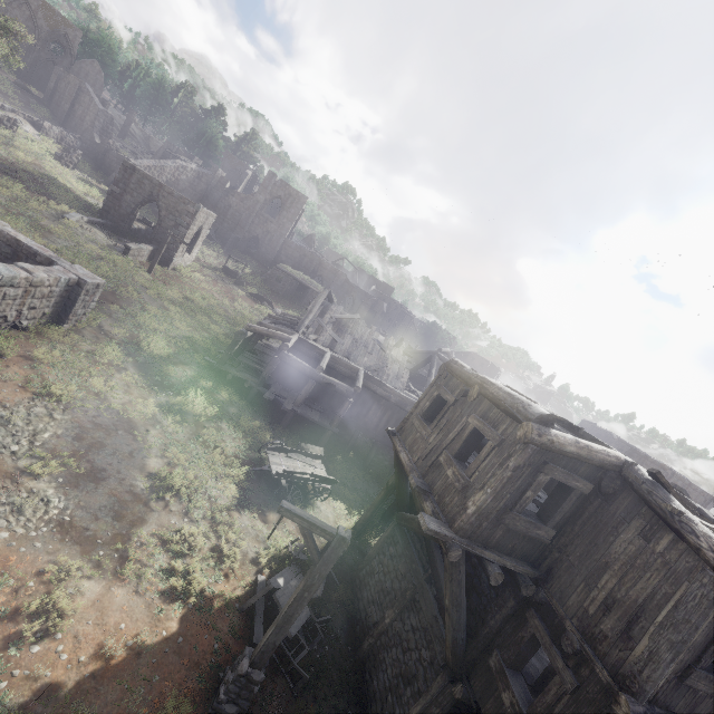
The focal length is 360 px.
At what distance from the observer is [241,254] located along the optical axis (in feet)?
152

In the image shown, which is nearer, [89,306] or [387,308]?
[89,306]

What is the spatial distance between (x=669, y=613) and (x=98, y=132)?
5787 cm

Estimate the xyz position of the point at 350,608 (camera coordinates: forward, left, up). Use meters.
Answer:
(11.91, 0.20, -8.39)

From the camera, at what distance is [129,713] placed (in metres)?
6.65

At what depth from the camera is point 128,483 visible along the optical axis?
419 inches

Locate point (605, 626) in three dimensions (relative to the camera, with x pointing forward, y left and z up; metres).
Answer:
(6.14, -4.27, -4.64)

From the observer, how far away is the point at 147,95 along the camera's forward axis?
7281 centimetres

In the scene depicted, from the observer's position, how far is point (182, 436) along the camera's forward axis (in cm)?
1385

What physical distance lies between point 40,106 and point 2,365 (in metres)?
50.3

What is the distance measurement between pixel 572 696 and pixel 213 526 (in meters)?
9.77

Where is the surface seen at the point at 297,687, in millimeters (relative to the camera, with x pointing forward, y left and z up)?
(8734, 1460, -8093)

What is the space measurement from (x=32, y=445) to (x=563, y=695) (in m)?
13.4

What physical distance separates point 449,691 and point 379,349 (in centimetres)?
1809

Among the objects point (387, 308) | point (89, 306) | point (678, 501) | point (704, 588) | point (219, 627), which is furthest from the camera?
point (387, 308)

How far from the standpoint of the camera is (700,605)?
542 centimetres

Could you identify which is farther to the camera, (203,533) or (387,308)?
(387,308)

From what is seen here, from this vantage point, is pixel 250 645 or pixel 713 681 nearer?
pixel 713 681

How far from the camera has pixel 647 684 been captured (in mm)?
5465

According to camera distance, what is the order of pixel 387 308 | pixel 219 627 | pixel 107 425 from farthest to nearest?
1. pixel 387 308
2. pixel 107 425
3. pixel 219 627

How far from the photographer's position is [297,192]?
48.0 m

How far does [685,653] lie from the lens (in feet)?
17.8

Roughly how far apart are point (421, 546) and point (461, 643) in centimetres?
333
